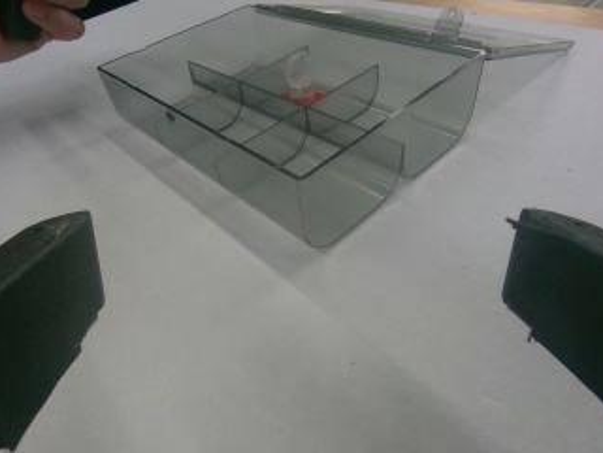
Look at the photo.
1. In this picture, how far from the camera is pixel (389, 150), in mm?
The camera is 173 mm from pixel (389, 150).
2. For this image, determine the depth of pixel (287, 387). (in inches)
5.3 in from the camera.
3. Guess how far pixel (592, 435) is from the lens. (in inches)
Somewhere near 4.6 in.
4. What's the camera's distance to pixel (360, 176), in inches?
6.6 in or so.
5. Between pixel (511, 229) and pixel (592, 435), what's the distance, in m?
Somewhere around 0.080 m.
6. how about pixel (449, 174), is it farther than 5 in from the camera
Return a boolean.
true
